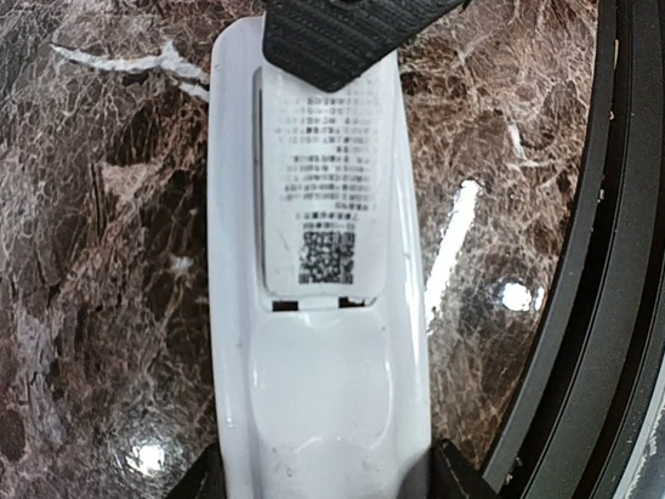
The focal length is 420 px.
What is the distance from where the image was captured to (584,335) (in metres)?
0.112

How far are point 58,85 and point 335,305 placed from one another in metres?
0.112

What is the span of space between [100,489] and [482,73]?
172mm

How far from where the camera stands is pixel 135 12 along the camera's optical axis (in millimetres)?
114

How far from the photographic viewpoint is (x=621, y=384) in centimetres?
11.0

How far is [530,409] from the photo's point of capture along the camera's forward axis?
0.107m

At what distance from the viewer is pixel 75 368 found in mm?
95

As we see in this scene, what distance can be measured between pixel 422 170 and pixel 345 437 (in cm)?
7.3

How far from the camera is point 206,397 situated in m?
0.099

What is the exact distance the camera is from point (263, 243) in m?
0.080

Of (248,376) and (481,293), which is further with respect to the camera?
(481,293)

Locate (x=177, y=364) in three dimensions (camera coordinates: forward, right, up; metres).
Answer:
(0.099, -0.039, -0.030)

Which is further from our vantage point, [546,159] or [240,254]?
[546,159]

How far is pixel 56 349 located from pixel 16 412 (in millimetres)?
26

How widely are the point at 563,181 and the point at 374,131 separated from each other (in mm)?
82

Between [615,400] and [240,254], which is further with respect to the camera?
[615,400]

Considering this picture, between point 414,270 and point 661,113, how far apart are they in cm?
14.1

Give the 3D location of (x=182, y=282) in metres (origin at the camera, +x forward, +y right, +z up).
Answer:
(0.103, -0.039, -0.009)

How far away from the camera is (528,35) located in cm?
12.8

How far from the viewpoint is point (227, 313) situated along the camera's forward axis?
0.282ft

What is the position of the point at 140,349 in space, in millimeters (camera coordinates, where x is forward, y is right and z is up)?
(99, -50, -26)
